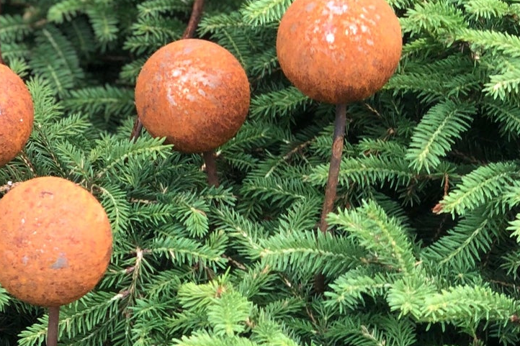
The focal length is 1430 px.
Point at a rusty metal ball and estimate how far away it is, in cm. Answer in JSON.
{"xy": [48, 241], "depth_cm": 65.2}
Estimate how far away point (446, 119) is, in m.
0.762
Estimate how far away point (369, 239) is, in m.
0.721
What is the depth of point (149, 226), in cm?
78.3
